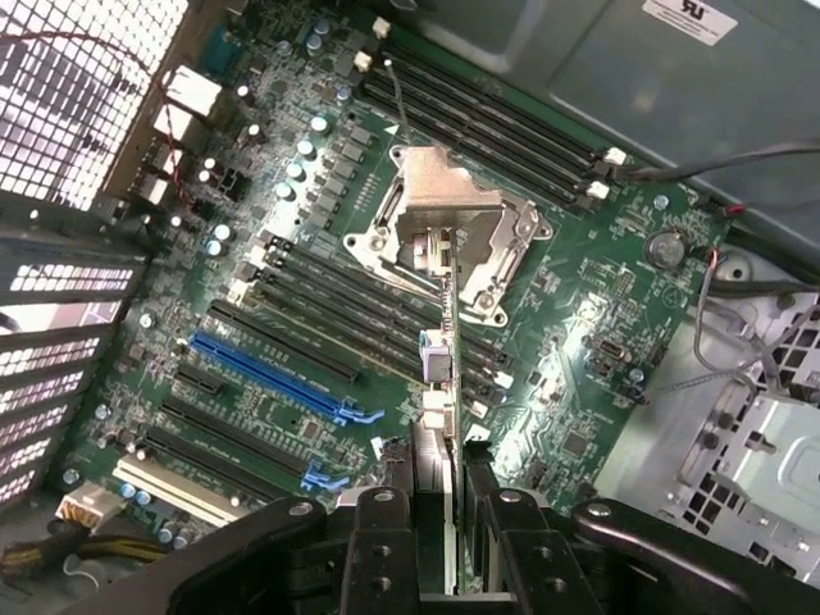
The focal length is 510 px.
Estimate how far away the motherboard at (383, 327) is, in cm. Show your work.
Real size ≈ 29.1 cm
Edge pixels: (156, 224), (619, 434)
Size in pixels = √((619 - 156)² + (434 - 224)²) = 508 px
Distance = focal length · real size / size in pixels = 510 · 29.1 / 508 = 29.2 cm
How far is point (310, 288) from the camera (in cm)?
28.5
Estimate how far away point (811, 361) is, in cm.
27.4
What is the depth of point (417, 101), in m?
0.278
